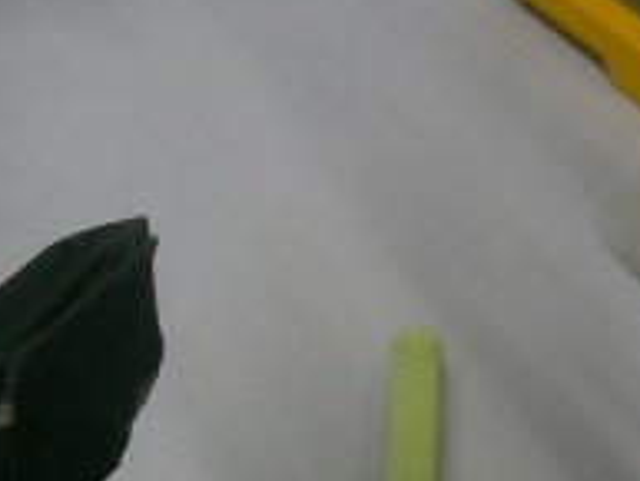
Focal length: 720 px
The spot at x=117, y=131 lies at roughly 28.4 centimeters from the camera.
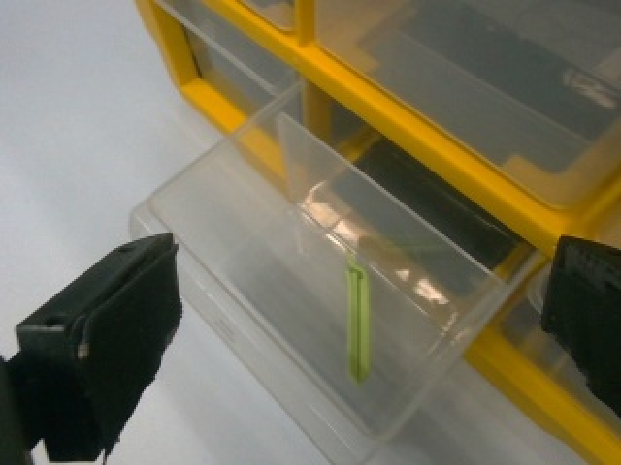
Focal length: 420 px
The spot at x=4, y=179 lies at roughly 29.5 centimeters from the camera.
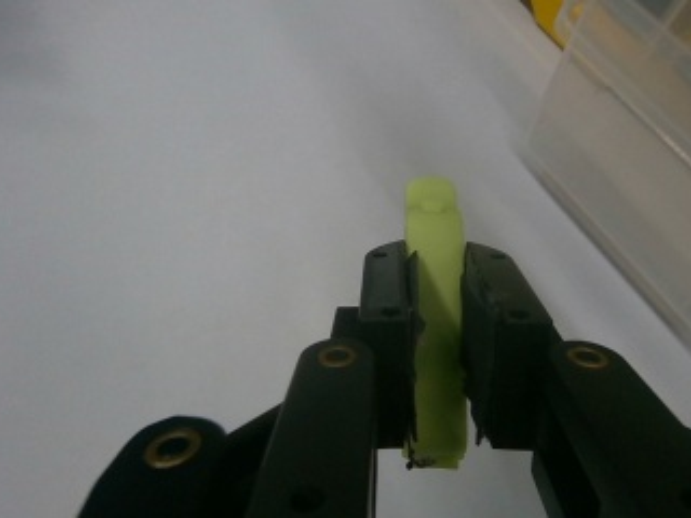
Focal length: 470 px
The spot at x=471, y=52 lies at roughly 24.3 centimeters from the camera.
